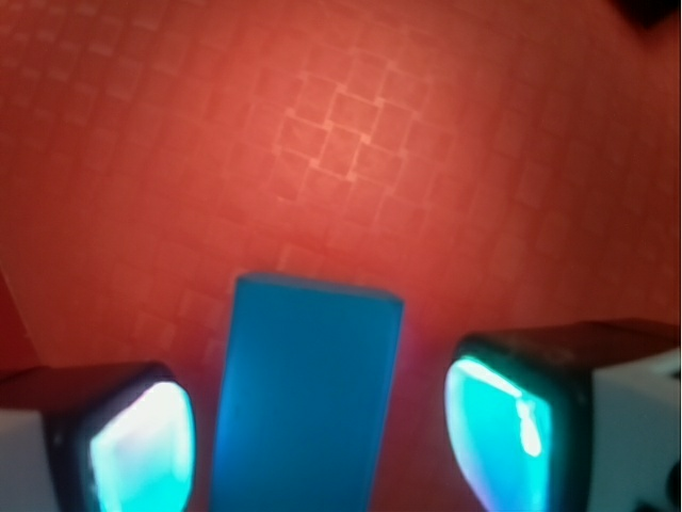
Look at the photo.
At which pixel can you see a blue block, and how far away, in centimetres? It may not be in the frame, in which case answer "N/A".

(303,395), 6.8 cm

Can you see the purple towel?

no

